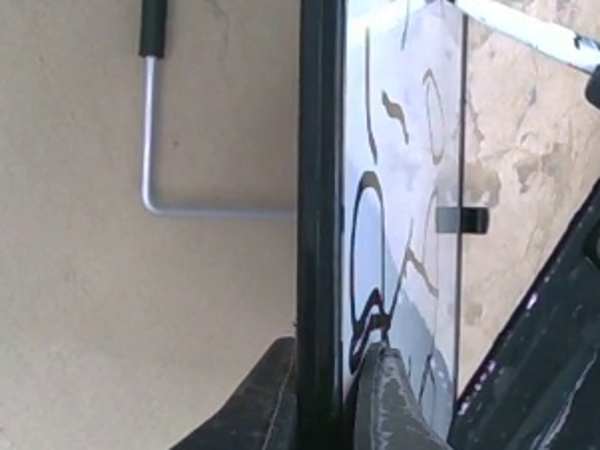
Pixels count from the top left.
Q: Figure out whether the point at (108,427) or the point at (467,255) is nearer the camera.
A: the point at (108,427)
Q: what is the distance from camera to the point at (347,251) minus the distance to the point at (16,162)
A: -21.0 cm
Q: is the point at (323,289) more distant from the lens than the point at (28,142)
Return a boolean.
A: false
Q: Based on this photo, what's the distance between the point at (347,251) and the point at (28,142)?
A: 23.9 cm
